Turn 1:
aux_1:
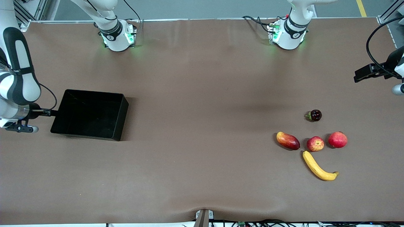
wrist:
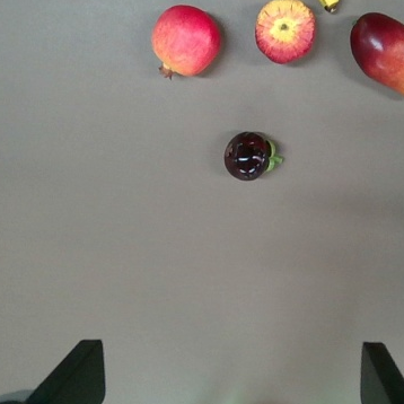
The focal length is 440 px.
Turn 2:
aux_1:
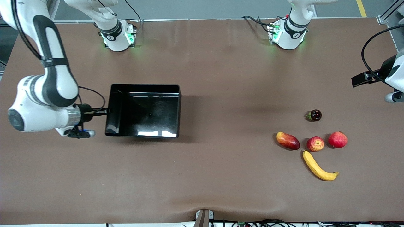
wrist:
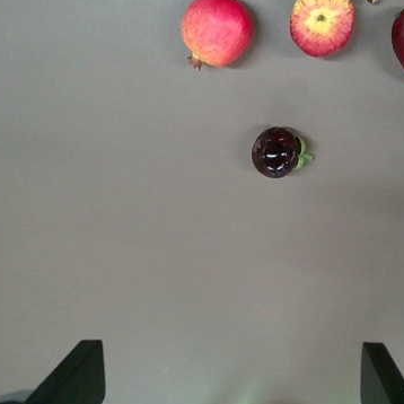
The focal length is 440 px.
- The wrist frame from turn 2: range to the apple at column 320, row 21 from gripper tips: 15 in
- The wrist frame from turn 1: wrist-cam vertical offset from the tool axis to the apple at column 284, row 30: up 9 in
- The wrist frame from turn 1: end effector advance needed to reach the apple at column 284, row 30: 13 in
